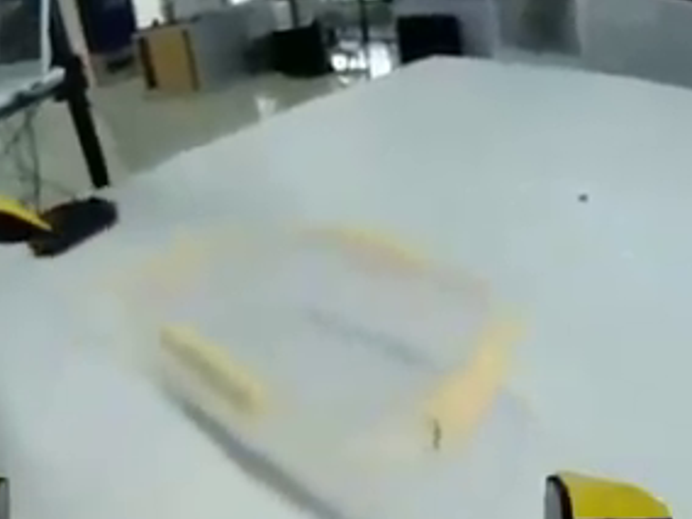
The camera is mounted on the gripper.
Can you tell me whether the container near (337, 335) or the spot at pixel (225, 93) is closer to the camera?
the container near (337, 335)
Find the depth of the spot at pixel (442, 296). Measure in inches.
roughly 13.5 in
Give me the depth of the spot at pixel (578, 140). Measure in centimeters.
roughly 57.3 cm
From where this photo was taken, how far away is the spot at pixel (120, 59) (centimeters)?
roughly 483.3 cm
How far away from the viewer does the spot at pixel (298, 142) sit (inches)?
roughly 25.7 in
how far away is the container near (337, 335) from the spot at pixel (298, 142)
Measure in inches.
roughly 15.5 in
